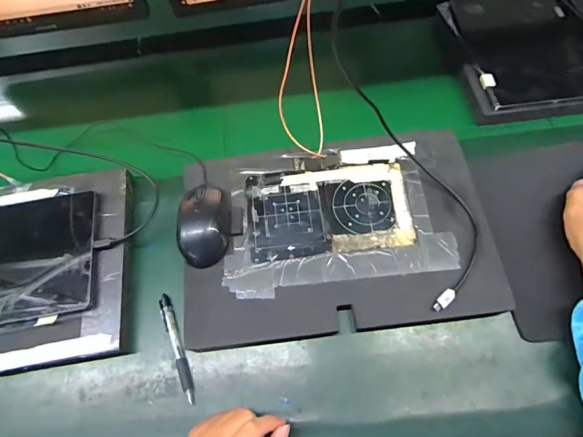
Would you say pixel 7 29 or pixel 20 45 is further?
pixel 20 45

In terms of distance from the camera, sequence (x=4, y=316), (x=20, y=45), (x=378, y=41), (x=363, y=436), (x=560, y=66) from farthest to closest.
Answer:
(x=20, y=45) > (x=378, y=41) > (x=560, y=66) > (x=4, y=316) > (x=363, y=436)

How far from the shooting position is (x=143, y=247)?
1.650 ft

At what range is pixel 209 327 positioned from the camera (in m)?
0.432

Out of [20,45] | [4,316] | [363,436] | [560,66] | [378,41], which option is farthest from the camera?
[20,45]

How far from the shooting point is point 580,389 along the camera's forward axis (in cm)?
38.8

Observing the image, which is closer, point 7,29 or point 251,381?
point 251,381

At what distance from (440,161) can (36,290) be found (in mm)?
543

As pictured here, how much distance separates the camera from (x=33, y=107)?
0.728 m

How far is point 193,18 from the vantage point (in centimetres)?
67.2

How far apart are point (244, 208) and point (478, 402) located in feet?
1.172

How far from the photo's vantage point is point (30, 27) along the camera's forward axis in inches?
25.48

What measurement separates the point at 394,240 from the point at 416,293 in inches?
2.76

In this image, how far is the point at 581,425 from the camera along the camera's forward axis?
15.06 inches

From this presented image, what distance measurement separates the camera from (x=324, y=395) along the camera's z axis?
413 mm

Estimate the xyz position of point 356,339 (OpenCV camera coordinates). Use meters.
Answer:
(0.079, 0.147, 0.440)

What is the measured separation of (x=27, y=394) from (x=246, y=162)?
397mm

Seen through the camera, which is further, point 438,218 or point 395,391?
point 438,218

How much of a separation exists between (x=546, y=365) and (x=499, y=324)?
2.49 inches

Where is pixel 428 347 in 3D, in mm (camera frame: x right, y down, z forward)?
(162, 153, 431)

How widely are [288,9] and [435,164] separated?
0.406 meters

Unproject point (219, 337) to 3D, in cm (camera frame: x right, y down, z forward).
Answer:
(-8.5, 14.2, 43.2)

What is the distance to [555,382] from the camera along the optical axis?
1.332ft
